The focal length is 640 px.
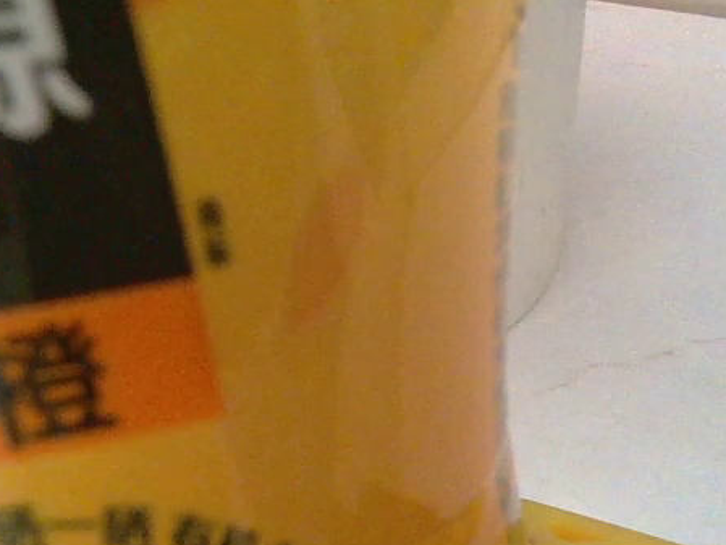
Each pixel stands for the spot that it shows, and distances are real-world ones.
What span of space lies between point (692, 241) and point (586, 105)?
0.497 ft

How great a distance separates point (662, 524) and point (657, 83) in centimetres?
34.3

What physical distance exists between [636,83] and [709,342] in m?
0.236

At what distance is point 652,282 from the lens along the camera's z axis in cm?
42.3

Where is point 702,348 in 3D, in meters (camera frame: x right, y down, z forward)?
(0.203, 0.046, 0.390)

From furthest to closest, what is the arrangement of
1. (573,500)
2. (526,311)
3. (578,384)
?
(526,311) → (578,384) → (573,500)

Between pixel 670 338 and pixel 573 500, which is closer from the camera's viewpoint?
pixel 573 500

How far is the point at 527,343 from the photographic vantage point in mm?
419

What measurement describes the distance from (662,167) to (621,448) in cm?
21.6

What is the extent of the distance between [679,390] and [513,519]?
1.127 feet

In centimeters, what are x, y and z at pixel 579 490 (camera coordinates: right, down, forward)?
(12.2, 12.3, 36.0)

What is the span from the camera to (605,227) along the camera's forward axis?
455mm

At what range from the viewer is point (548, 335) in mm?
419

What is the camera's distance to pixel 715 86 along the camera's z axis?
19.75 inches

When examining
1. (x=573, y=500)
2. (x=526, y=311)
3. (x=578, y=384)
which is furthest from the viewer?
(x=526, y=311)

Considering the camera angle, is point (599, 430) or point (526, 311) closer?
point (599, 430)

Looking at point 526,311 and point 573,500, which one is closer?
point 573,500

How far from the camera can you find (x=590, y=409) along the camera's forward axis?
0.385m

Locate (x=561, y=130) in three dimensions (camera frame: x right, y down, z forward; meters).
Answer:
(0.100, -0.071, 0.329)

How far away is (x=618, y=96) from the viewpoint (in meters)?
0.523

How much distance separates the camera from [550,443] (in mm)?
379

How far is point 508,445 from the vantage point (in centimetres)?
35.6
